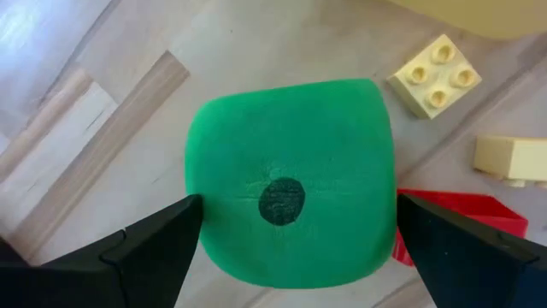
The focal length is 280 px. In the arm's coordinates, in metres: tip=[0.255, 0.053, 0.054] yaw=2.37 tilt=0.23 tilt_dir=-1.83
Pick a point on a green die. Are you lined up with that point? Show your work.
Green die: pixel (291, 185)
Going straight down, the gripper lands at: (301, 204)
Gap right in the image ~ -0.003 m
Gap up in the image ~ 0.010 m
Image right, in the arm's axes = (cos(yaw), sin(yaw)) = (cos(2.37), sin(2.37)) = (-0.717, 0.697)
Image up, in the arm's axes = (-sin(yaw), cos(yaw)) = (-0.697, -0.717)
Move = gap right * image right + gap up * image up = -0.003 * (-0.717, 0.697) + 0.010 * (-0.697, -0.717) = (-0.005, -0.009) m
Goal = tip + move = (0.255, 0.053) + (-0.005, -0.009) = (0.250, 0.044) m
Distance to move = sqrt((-0.005)**2 + (-0.009)**2) = 0.010 m
Lined up (within 0.02 m)? 0.010 < 0.02, so yes
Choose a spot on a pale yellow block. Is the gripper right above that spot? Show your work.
Pale yellow block: pixel (434, 76)
Going straight down, the gripper lands at: (301, 204)
Gap right in the image ~ 0.069 m
Gap up in the image ~ 0.055 m
Image right, in the arm's axes = (cos(yaw), sin(yaw)) = (cos(2.37), sin(2.37)) = (-0.717, 0.697)
Image up, in the arm's axes = (-sin(yaw), cos(yaw)) = (-0.697, -0.717)
Move = gap right * image right + gap up * image up = 0.069 * (-0.717, 0.697) + 0.055 * (-0.697, -0.717) = (-0.088, 0.009) m
Goal = tip + move = (0.255, 0.053) + (-0.088, 0.009) = (0.167, 0.062) m
Distance to move = sqrt((-0.088)**2 + 0.009**2) = 0.088 m
Lined up (within 0.02 m)? 0.088 >= 0.02, so no
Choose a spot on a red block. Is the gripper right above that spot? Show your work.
Red block: pixel (466, 204)
Going straight down, the gripper lands at: (301, 204)
Gap right in the image ~ 0.091 m
Gap up in the image ~ -0.015 m
Image right, in the arm's axes = (cos(yaw), sin(yaw)) = (cos(2.37), sin(2.37)) = (-0.717, 0.697)
Image up, in the arm's axes = (-sin(yaw), cos(yaw)) = (-0.697, -0.717)
Move = gap right * image right + gap up * image up = 0.091 * (-0.717, 0.697) + (-0.015) * (-0.697, -0.717) = (-0.055, 0.074) m
Goal = tip + move = (0.255, 0.053) + (-0.055, 0.074) = (0.200, 0.127) m
Distance to move = sqrt((-0.055)**2 + 0.074**2) = 0.092 m
Lined up (within 0.02 m)? 0.092 >= 0.02, so no
